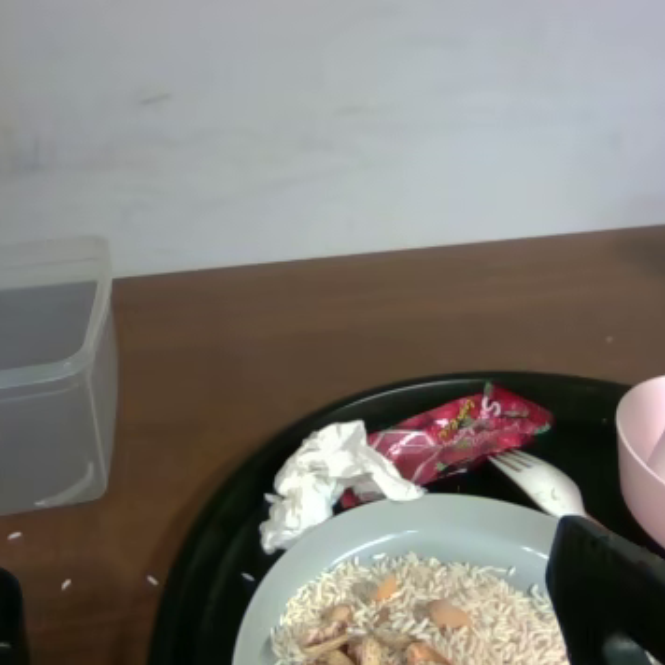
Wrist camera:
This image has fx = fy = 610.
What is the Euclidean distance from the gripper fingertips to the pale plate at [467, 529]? 0.223 metres.
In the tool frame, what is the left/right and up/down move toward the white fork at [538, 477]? 0.145 metres to the right; 0.130 metres down.
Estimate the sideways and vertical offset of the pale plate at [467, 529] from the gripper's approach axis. 0.099 metres to the right; 0.135 metres down.
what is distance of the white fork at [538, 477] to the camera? 0.312 metres.
